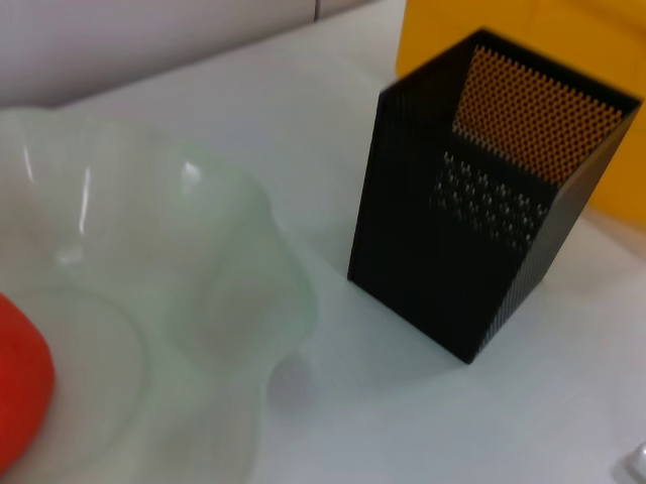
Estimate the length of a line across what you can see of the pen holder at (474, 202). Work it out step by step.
Actual size ≈ 12.5 cm
Edge pixels: (391, 309), (537, 53)
Size in the image = √((537 - 391)² + (309 - 53)²) = 295 px
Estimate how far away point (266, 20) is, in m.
0.437
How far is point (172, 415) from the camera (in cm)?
24.5
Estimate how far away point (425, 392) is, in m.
0.263
